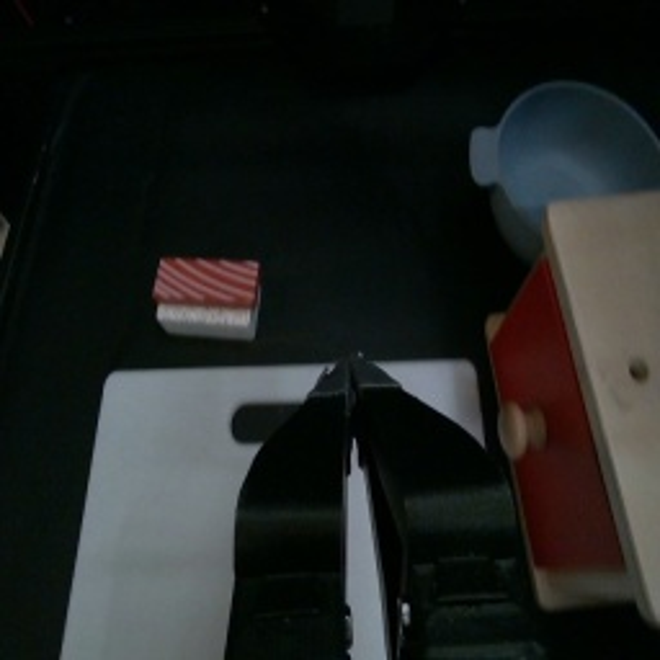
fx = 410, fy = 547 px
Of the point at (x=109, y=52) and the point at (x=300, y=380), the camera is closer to the point at (x=300, y=380).
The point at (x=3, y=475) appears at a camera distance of 28.0 centimeters.
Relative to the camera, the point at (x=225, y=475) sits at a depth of 27.7 centimeters.
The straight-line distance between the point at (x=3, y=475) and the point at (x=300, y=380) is 21.2 centimeters.
